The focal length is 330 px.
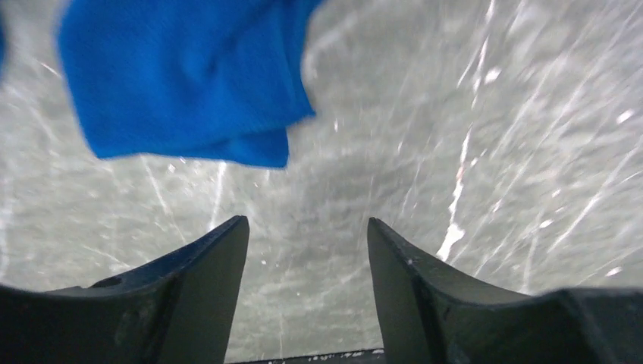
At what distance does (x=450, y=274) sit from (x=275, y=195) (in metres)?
0.16

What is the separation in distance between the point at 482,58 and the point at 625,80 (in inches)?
4.25

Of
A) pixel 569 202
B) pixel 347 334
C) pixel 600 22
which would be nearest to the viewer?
pixel 600 22

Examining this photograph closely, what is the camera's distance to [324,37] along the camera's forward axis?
7.44 inches

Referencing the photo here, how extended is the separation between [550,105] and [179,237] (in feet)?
0.91

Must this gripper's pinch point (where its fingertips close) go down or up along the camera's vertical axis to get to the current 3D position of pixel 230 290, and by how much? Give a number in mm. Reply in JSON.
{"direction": "down", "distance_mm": 22}

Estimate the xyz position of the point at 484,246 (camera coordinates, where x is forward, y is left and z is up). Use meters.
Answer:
(0.274, -0.138, -0.053)

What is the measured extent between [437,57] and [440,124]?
4.4cm

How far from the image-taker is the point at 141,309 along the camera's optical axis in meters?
0.06

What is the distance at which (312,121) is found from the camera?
211 mm

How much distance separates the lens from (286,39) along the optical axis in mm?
173

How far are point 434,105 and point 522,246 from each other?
15.8cm

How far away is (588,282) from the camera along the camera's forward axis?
30.9 centimetres

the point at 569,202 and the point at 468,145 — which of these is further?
the point at 569,202

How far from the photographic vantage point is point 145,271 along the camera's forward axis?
8.4cm

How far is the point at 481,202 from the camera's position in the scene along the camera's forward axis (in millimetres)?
254

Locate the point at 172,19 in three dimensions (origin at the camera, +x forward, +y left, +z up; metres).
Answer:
(0.158, 0.072, 0.080)

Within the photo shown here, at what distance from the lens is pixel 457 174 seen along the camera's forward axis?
0.787 ft

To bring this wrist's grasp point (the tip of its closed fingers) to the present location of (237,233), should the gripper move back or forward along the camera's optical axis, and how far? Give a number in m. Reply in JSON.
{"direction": "back", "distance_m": 0.018}

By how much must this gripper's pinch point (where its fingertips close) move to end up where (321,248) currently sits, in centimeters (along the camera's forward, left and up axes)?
(10.8, -0.7, -3.3)

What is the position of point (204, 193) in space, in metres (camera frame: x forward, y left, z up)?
(0.225, 0.080, -0.007)

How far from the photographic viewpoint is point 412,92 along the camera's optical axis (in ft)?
0.69

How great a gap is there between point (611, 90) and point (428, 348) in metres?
0.26

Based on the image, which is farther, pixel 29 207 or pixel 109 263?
pixel 109 263

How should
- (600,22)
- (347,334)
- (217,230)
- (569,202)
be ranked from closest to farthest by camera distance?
(217,230)
(600,22)
(569,202)
(347,334)

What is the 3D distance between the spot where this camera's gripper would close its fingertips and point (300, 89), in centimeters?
7.6

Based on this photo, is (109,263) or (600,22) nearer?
(600,22)
